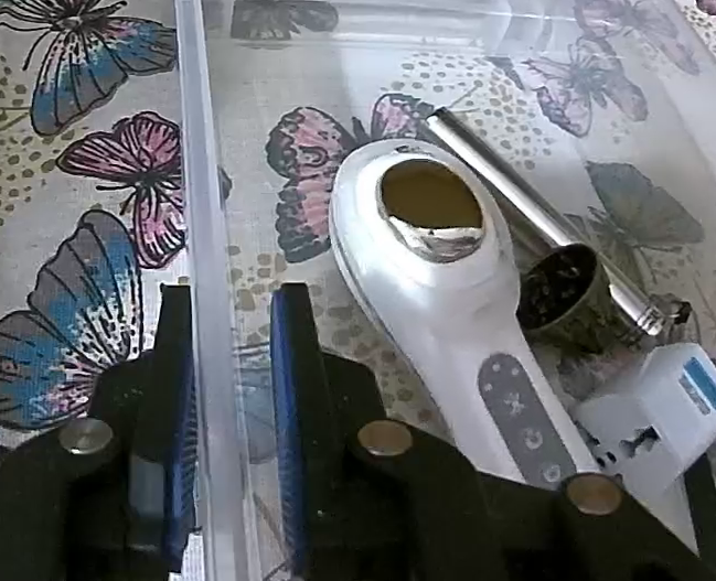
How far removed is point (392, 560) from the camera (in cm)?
7.6

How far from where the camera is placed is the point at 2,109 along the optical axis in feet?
0.647

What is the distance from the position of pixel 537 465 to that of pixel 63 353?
4.90 inches

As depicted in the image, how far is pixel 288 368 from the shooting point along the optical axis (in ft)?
0.324

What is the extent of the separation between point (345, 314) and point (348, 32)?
0.400ft

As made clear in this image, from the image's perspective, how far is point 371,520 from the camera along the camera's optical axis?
0.077 m

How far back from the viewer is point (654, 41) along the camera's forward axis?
216mm

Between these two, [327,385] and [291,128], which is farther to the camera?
[291,128]

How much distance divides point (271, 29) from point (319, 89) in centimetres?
3.5

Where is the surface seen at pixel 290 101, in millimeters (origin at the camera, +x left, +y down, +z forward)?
(23, -64, 225)

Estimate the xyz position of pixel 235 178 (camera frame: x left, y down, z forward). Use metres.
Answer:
(0.038, -0.035, 0.206)

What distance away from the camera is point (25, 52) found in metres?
0.210

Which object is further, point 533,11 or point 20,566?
point 533,11

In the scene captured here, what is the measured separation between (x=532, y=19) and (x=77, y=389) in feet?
0.739

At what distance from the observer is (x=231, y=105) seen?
0.718 feet

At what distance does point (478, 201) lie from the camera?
0.174m

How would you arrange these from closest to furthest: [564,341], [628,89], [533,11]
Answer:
[564,341], [628,89], [533,11]

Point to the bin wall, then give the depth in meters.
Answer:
[204,196], 0.117 meters
